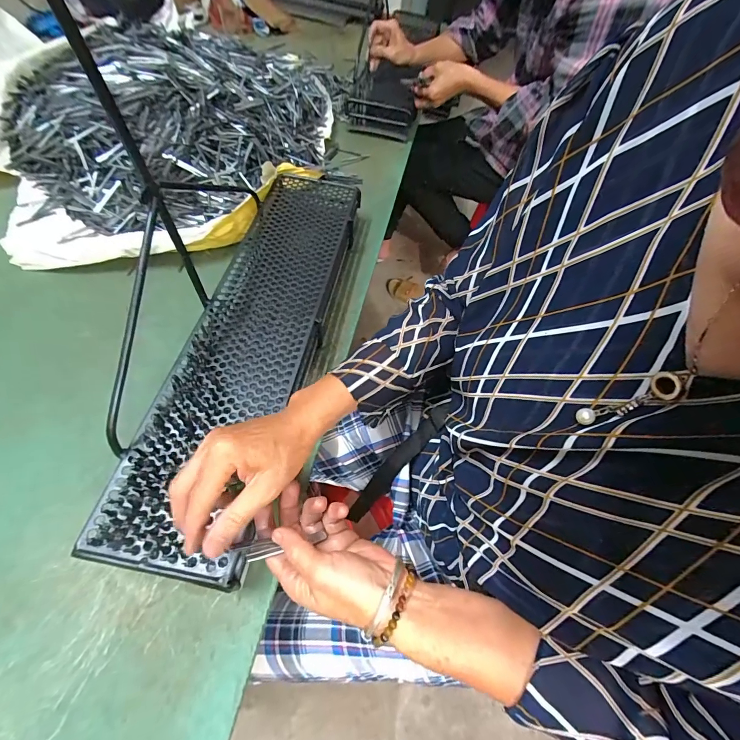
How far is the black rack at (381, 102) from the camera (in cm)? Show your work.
Edge pixels: (382, 62), (382, 137)
Physical size ≈ 17.4 cm
Size in pixels = 137 - 62 = 75 px
Focal length ≈ 360 px
Depth = focal length × physical size / size in pixels = 360 × 17.4 / 75 = 83.5 cm
